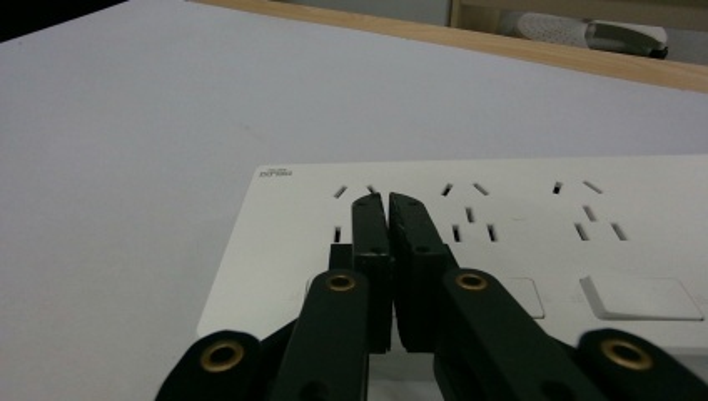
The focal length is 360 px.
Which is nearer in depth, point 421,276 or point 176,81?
Point 421,276

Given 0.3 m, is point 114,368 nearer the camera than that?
Yes

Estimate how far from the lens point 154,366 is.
0.13 m

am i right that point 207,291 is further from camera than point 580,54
No

